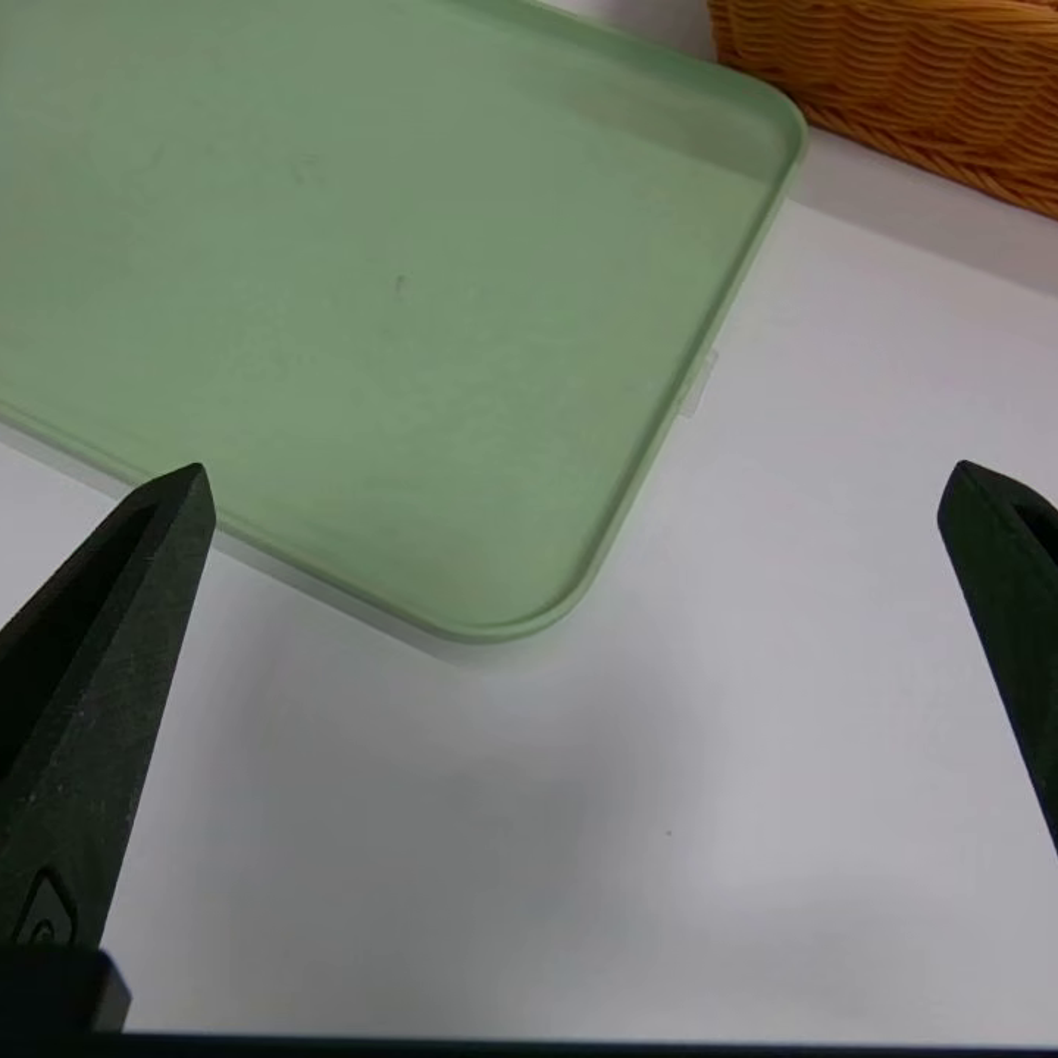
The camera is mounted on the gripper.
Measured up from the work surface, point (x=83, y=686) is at 178 millimetres.
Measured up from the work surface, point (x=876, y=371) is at 0 millimetres.
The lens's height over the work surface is 259 millimetres.
